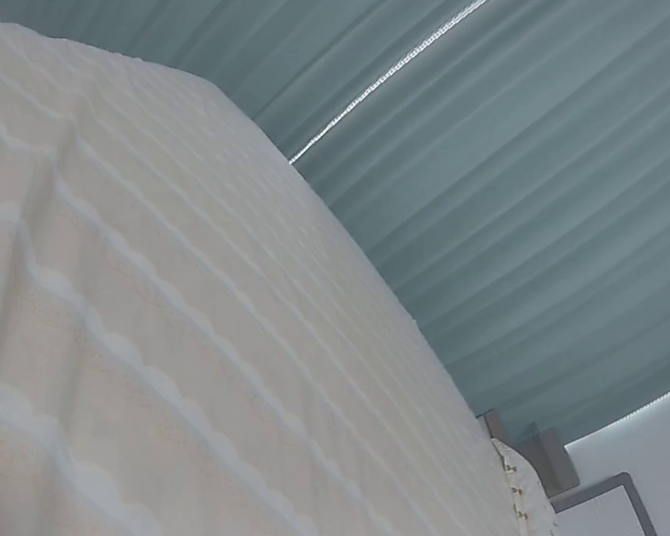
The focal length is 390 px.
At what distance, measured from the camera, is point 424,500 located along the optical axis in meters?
0.463

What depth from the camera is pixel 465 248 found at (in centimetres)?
151.5

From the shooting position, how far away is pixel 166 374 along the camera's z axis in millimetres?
210

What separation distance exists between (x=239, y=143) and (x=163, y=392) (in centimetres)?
67.5

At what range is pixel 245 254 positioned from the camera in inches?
16.86

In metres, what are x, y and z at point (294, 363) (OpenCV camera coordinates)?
(-0.036, 0.088, 0.363)

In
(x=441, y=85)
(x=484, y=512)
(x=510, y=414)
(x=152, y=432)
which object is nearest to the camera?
(x=152, y=432)

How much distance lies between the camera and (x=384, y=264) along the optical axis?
5.008ft

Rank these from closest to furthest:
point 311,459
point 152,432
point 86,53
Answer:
point 152,432
point 311,459
point 86,53

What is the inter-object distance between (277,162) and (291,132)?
1.576 ft

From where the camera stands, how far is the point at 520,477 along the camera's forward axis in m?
1.271

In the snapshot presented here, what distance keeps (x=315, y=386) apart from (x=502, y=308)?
139.4cm

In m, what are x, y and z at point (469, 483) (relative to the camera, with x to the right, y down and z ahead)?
(0.302, 0.409, 0.742)

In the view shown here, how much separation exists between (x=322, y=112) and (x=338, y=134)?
9.0cm

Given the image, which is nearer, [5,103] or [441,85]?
[5,103]

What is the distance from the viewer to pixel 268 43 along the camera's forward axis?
1337mm

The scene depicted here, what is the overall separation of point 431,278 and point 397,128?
1.763 feet

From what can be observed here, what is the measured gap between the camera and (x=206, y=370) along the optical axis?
245 millimetres

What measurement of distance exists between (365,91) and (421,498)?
4.147 feet

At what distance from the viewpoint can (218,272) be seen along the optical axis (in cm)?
34.8

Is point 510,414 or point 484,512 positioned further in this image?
point 510,414

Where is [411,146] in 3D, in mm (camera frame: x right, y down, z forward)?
(268, -412, 1416)

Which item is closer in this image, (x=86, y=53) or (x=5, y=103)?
(x=5, y=103)
